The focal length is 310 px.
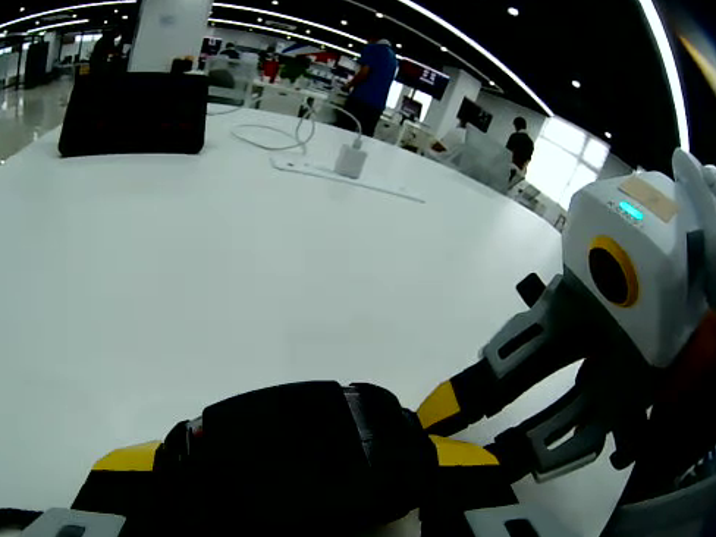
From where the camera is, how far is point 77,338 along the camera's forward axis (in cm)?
12.1

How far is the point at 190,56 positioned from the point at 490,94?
583.5 centimetres

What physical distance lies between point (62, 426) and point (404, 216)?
0.465 m

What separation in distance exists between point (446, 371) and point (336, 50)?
6.517 m

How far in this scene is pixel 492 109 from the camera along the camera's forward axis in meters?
5.639

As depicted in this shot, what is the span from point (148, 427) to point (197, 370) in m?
0.044

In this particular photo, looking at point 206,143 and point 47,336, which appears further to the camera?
point 206,143

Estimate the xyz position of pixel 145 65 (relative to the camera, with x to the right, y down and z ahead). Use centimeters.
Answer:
(-303.3, -325.0, 320.8)

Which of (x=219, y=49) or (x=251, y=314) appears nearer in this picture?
(x=251, y=314)

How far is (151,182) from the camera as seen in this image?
0.932 feet

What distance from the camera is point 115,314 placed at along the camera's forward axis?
14.7 centimetres

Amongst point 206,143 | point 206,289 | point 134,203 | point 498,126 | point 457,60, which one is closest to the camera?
point 206,289

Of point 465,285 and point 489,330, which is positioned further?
point 465,285

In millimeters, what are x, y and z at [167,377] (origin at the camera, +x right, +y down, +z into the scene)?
(-98, 57, 135)

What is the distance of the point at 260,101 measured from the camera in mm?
2745

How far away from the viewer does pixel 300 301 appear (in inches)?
8.88

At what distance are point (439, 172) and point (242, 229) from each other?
885 millimetres

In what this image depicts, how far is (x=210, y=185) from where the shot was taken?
324 millimetres

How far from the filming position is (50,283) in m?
0.134

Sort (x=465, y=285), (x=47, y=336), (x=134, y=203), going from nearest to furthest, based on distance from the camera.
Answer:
(x=47, y=336), (x=134, y=203), (x=465, y=285)

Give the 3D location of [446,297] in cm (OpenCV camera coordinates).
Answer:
(9.4, 2.9, 32.0)

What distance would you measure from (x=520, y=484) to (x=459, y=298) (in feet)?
0.675

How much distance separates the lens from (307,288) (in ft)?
0.793
